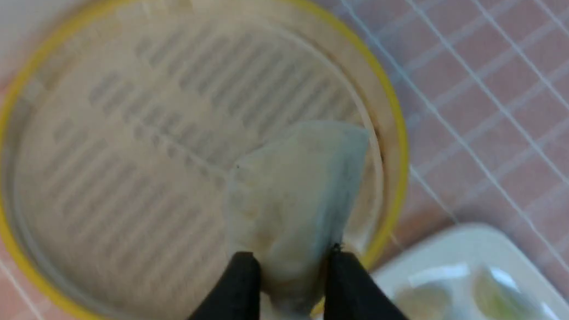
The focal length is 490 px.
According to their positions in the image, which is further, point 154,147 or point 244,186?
point 154,147

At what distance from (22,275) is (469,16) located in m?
0.410

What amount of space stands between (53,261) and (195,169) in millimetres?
104

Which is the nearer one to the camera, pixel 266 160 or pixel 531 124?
pixel 266 160

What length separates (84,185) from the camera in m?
0.326

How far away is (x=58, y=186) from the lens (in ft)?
1.063

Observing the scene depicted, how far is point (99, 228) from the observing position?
32.2 centimetres

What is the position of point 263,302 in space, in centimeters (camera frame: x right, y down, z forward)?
(-0.5, 3.3, 11.4)

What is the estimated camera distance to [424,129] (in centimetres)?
39.9

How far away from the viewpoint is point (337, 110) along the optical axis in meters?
0.359

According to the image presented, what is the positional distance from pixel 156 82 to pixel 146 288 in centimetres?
13.9

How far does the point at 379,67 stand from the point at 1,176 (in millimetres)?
248

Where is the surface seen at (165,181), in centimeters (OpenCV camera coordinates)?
(-8.0, 1.4, 33.3)

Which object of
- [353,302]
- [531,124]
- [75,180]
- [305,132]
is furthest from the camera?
[531,124]

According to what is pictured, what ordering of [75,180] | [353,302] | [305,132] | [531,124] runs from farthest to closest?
1. [531,124]
2. [75,180]
3. [305,132]
4. [353,302]

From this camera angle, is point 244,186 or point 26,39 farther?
point 26,39

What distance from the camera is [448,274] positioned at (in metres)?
0.351

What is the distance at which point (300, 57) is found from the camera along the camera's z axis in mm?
369

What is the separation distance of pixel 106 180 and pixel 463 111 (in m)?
0.281

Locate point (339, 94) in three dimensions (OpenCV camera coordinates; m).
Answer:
(0.041, -0.048, 0.363)

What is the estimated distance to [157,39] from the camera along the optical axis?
1.149 ft

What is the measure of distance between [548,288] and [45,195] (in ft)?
1.146

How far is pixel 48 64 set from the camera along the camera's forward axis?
0.320 meters
